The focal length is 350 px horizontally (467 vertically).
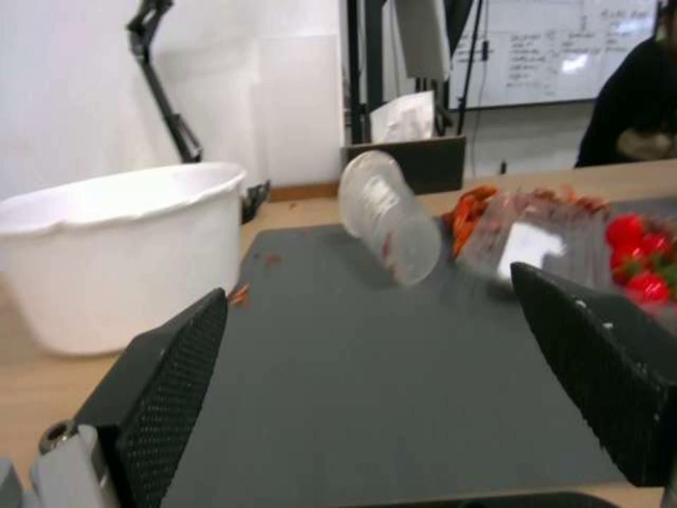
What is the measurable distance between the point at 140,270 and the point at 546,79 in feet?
9.582

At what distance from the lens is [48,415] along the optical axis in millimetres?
238

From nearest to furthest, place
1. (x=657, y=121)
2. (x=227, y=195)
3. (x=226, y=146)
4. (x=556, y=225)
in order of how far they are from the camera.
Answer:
(x=227, y=195), (x=556, y=225), (x=226, y=146), (x=657, y=121)

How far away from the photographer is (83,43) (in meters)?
0.662

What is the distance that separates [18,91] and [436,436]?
89.9 centimetres

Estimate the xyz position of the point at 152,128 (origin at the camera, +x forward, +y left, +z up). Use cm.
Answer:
(70.6, 38.1, 20.0)

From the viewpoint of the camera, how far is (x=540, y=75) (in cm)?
244.7

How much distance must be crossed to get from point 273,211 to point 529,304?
0.573 meters

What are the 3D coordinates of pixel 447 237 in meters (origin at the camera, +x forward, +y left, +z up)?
(0.447, -0.144, 0.019)

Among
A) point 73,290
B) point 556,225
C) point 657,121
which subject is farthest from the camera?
point 657,121

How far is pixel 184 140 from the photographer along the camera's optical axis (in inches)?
22.99

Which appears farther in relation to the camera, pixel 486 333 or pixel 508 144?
pixel 508 144

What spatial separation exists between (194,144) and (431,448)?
541mm

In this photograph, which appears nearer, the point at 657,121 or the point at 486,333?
the point at 486,333

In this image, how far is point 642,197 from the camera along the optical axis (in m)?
0.535

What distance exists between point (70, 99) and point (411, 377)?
0.798 m

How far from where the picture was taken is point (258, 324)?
308mm

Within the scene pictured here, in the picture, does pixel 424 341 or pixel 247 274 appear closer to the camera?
pixel 424 341

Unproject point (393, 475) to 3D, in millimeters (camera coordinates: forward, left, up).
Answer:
(175, -29, -84)

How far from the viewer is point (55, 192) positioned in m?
0.373

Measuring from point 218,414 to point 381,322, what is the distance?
0.462ft

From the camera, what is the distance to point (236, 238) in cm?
35.7

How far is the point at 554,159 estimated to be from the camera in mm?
2801
